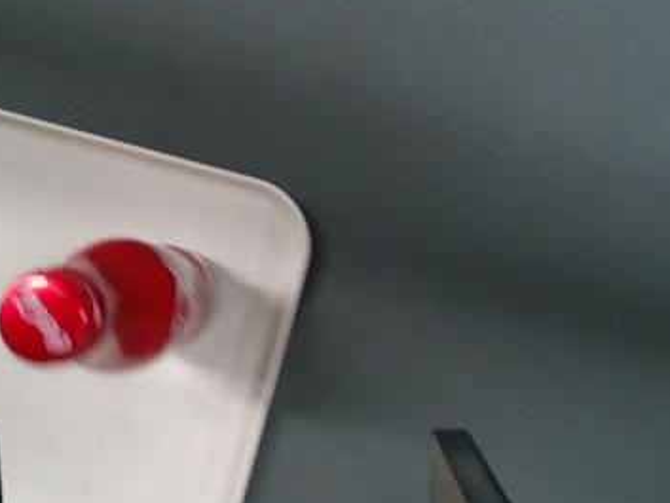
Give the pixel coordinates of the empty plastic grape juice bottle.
I can't tell, because I don't see any empty plastic grape juice bottle.
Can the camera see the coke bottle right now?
yes
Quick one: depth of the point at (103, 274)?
The depth is 9.1 inches.
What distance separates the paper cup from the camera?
I don't see any paper cup in this image.
